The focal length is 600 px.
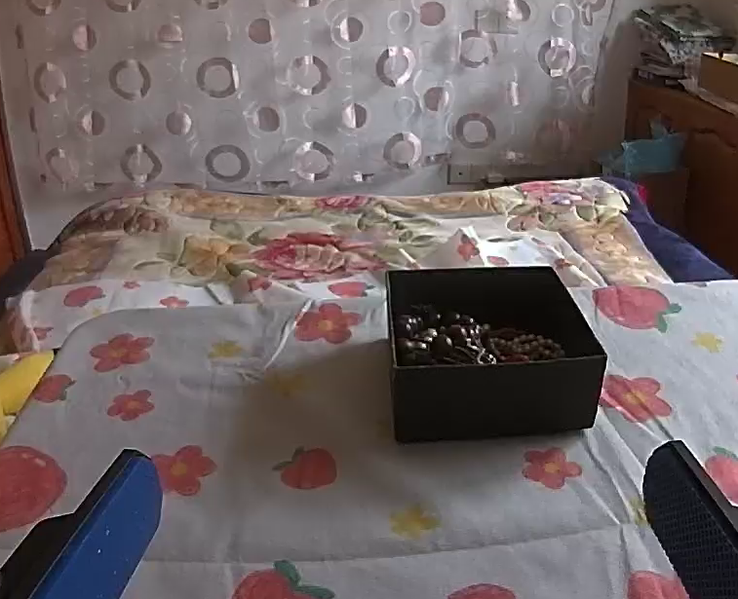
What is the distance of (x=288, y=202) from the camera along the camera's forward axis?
150.4 cm

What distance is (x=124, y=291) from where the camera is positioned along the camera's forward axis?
1031 millimetres

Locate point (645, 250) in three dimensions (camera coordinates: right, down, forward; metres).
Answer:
(0.602, -0.104, 1.205)

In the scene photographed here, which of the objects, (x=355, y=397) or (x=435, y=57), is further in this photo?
(x=435, y=57)

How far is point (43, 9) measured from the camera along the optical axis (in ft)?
5.706

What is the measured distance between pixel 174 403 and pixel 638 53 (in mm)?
2324

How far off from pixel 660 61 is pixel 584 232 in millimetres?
1203

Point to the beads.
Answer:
(484, 339)

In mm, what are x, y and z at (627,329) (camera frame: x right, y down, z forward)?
(212, 26, 461)

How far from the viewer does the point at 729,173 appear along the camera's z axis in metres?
1.632

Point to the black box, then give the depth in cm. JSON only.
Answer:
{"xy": [496, 399], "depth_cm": 33.9}

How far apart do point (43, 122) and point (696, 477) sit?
2348 millimetres

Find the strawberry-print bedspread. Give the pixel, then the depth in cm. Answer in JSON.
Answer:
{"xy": [405, 594], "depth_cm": 26.1}

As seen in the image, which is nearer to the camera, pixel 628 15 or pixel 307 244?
pixel 307 244

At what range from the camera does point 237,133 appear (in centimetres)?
207.6

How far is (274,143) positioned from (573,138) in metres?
1.153

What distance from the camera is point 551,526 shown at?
11.51 inches

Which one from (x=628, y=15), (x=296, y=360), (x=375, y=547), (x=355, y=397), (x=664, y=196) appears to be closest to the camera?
(x=375, y=547)

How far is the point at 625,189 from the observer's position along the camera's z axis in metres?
1.490

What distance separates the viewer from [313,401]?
0.396 metres
